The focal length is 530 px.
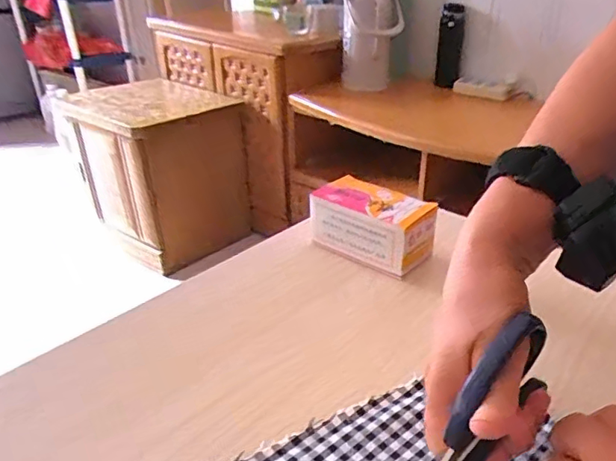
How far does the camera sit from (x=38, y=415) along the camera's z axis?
0.362 m

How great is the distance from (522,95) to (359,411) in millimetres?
1527

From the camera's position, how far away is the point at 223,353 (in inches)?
15.80

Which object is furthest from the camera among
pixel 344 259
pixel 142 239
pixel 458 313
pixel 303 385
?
pixel 142 239

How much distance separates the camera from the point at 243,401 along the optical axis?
0.357 meters

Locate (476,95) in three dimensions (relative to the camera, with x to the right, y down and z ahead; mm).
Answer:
(537, -426, 1664)

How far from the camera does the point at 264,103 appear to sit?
172.7cm

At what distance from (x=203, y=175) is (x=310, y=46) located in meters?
0.521

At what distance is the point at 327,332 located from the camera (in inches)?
16.50

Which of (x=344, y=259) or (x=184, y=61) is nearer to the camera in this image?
(x=344, y=259)

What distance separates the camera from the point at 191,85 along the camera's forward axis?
74.01 inches

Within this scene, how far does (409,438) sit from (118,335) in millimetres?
237

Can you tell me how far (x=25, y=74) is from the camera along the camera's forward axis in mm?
2608

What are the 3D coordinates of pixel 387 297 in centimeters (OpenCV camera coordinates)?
(7.0, 5.8, 45.5)

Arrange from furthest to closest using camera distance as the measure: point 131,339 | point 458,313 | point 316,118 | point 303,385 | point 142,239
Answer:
point 142,239 → point 316,118 → point 131,339 → point 303,385 → point 458,313

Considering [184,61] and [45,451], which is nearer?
[45,451]

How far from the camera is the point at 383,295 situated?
1.503ft

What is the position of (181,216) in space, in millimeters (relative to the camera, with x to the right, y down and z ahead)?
(-389, -38, 1813)

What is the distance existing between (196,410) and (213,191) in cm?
151.3

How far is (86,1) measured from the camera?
265.7 cm

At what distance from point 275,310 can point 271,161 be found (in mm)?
1440

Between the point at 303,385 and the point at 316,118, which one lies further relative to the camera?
the point at 316,118

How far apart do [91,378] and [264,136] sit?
4.754 feet
